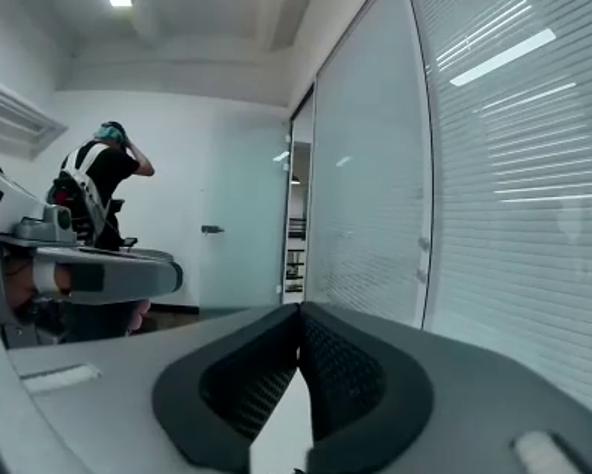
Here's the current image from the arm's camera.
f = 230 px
Prompt: What's the camera's distance to the spot at (270, 57) in m? A rough figure will do. Answer in JSON.
Response: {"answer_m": 2.5}

Prompt: Range to the spot at (333, 188) in m? A rough figure will do. Answer in JSON.
Response: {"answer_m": 1.3}

Prompt: Which one is more in the foreground, the spot at (280, 243) or the spot at (348, 246)? Answer in JSON.
Response: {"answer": "spot at (348, 246)"}

Prompt: What's the distance from my viewpoint to the spot at (300, 60) in m? A rough figure will do. Answer in JSON.
Response: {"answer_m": 2.1}

Prompt: Tell me how far it is between the spot at (333, 188) and the spot at (348, 246). In m, please. A rough figure will do. Answer in JSON.
Response: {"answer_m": 0.4}

